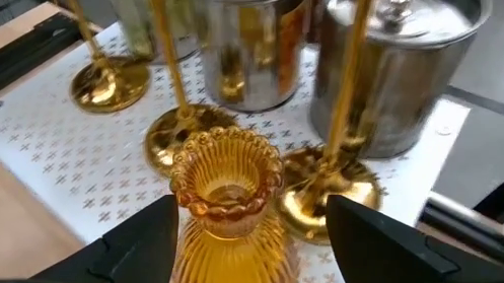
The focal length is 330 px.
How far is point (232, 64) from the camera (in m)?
0.218
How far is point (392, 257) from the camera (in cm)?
7.1
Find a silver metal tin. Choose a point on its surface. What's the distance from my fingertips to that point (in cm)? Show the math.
Where the fingertips would meet: pixel (261, 206), depth ≈ 10.9 cm
Silver metal tin: pixel (252, 7), depth ≈ 18.3 cm
Ahead = object depth − fingertip depth = 18.3 − 10.9 = 7.4 cm
Right of the fingertips ≈ 0.2 cm
Down from the fingertips ≈ -9.7 cm
Distance = √(ahead² + right² + down²) = √(7.4² + 0.2² + (-9.7)²) = 12.2 cm
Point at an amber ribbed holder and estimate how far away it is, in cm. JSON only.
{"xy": [235, 267], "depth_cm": 13.9}
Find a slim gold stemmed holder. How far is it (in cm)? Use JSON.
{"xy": [326, 171], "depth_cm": 18.2}
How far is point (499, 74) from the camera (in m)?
1.590
